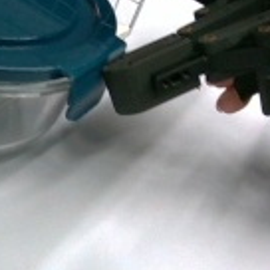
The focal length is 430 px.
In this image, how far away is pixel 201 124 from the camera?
0.345m

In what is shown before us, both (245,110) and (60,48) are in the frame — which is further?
(245,110)

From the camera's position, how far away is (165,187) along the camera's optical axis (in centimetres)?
27.2

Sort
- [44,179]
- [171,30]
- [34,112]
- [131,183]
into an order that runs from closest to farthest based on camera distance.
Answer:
[34,112] → [44,179] → [131,183] → [171,30]

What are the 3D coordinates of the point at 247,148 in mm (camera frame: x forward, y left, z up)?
(345, -84, -10)

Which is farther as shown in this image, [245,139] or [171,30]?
[171,30]

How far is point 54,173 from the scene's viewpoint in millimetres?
242

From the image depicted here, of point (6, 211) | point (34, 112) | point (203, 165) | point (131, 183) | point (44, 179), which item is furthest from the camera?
point (203, 165)

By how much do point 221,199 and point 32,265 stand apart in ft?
0.451

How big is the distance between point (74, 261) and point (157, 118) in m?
0.149

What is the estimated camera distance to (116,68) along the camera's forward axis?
0.190 m

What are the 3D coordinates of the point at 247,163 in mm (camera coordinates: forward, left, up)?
(329, -80, -21)

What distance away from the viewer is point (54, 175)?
0.791 feet

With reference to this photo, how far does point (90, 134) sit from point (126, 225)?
7.1 centimetres

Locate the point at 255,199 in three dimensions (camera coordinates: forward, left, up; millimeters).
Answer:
(301, -78, -43)

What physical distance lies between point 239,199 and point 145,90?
5.24 inches

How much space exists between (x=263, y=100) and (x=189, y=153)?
9.4cm

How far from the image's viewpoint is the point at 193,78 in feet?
0.650

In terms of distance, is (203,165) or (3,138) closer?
(3,138)

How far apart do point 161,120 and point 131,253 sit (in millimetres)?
127

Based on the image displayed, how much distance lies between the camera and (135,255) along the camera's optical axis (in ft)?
0.734

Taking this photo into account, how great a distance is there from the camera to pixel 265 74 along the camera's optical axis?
0.191 metres

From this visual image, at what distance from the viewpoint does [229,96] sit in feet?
0.781
